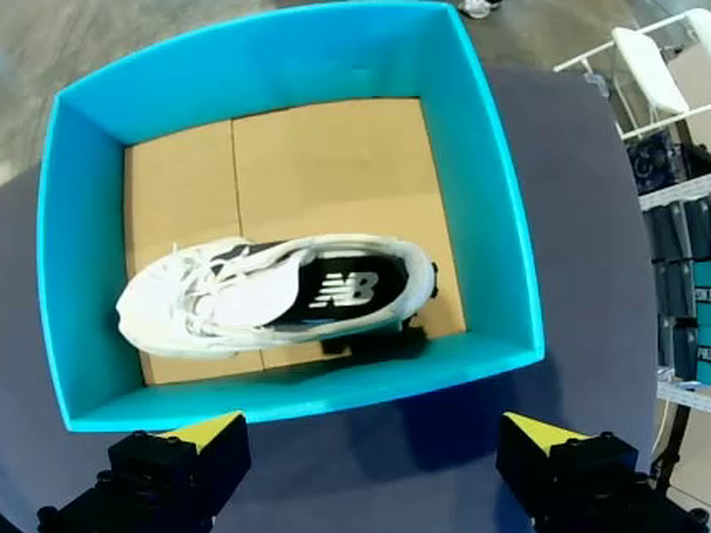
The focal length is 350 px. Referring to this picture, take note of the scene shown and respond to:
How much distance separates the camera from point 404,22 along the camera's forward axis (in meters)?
0.248

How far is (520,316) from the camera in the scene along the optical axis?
8.96 inches

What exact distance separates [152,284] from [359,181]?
22.4cm

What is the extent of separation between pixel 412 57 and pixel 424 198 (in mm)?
149

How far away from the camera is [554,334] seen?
354 millimetres

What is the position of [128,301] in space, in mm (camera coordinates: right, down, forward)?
(-206, 28, 268)

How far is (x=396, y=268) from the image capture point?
0.979 ft

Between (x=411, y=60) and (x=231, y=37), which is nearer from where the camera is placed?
(x=231, y=37)

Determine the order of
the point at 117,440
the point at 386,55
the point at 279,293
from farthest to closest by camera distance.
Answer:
1. the point at 117,440
2. the point at 386,55
3. the point at 279,293

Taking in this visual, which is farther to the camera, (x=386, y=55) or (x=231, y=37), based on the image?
(x=386, y=55)

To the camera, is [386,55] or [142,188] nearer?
[386,55]

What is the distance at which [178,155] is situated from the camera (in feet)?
1.132

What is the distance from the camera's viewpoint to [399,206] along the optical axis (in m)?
0.354

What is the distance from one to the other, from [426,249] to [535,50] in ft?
5.181

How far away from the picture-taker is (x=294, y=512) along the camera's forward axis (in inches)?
12.60

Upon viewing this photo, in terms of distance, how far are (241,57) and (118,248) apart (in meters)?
0.235

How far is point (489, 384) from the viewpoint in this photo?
345mm

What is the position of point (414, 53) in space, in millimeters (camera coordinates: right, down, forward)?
(53, -207, 290)

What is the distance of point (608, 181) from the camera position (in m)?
0.379

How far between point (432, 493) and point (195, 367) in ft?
0.977

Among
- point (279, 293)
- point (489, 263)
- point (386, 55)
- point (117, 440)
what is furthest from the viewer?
point (117, 440)

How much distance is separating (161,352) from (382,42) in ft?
1.125

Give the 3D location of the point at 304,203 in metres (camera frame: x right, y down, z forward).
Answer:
(-0.052, -0.064, 0.350)
